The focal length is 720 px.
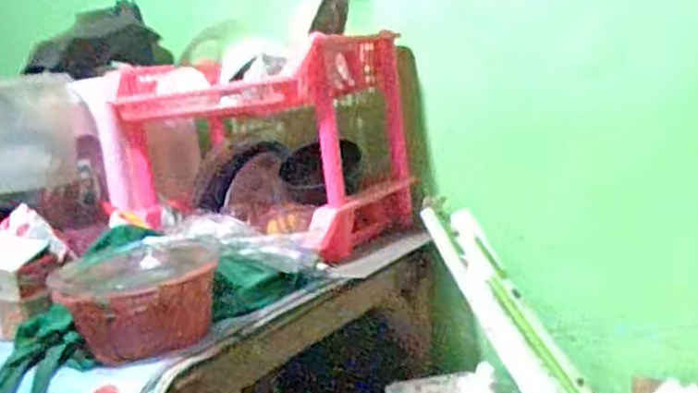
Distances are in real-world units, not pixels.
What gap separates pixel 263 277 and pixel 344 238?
196 mm

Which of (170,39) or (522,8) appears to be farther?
(170,39)

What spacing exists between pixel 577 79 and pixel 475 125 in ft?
0.620

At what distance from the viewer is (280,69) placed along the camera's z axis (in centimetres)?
105.2

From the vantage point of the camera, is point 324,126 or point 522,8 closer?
point 324,126

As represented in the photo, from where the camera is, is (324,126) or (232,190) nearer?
(324,126)

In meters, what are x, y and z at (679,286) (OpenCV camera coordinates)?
(0.553, 0.151, 1.215)

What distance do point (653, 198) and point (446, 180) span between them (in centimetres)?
35.1

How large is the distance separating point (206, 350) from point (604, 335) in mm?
753

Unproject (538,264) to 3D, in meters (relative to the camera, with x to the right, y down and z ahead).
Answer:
(0.345, 0.125, 1.314)

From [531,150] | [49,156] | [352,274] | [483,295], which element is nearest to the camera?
[352,274]

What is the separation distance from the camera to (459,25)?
1.369m

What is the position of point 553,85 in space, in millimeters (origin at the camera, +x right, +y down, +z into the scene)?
(360, -195, 1279)

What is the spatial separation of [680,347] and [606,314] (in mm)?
126

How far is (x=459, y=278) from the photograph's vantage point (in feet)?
3.938

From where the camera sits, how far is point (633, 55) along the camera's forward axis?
1.216m

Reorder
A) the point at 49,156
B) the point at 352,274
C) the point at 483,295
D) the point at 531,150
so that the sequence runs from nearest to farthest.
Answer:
1. the point at 352,274
2. the point at 483,295
3. the point at 531,150
4. the point at 49,156

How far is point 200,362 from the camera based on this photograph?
0.834 meters

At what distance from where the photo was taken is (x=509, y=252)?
1.329 m

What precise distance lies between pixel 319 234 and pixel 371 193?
19.7 cm

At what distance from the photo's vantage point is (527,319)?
119.9 centimetres

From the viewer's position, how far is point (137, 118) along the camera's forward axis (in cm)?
126.4

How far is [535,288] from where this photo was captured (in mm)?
1317
